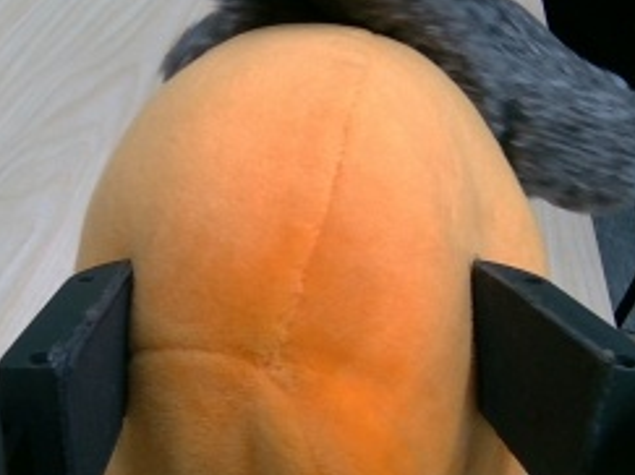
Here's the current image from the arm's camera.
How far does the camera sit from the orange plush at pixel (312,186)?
Approx. 87 mm
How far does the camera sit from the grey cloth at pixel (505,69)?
Approx. 171 mm
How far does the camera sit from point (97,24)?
Approx. 326 mm
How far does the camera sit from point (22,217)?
Approx. 217 mm
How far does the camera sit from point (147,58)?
Approx. 309 mm
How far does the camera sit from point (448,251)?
Approx. 92 mm
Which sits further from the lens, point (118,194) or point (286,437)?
Point (118,194)
